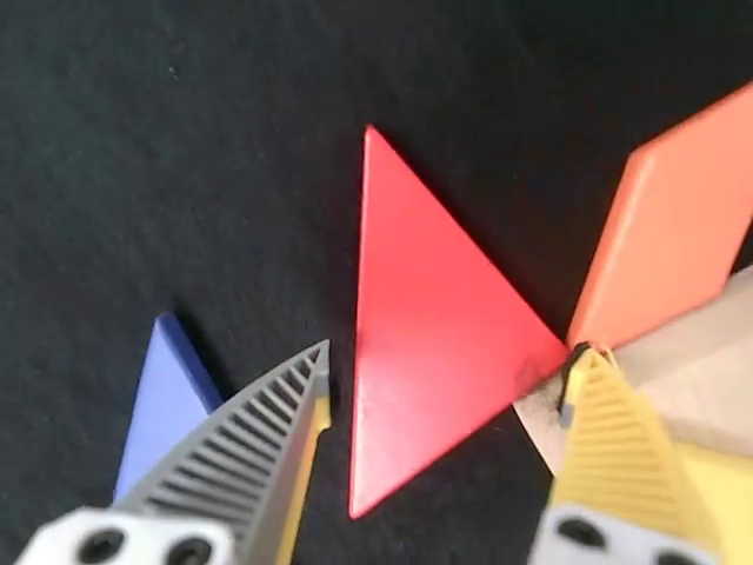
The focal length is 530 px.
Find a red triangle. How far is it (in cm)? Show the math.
Pixel: (451, 346)
Edge pixels: (357, 322), (548, 329)
Apparent size = sqrt((548 - 357)**2 + (329 - 322)**2) = 191 px
Physical size ~ 4.3 cm
Depth = focal length * physical size / apparent size = 530 * 4.3 / 191 = 11.9 cm
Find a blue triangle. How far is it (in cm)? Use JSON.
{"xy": [177, 394], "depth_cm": 12.5}
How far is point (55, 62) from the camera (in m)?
0.117
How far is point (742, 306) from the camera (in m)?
0.113
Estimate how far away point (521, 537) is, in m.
0.135
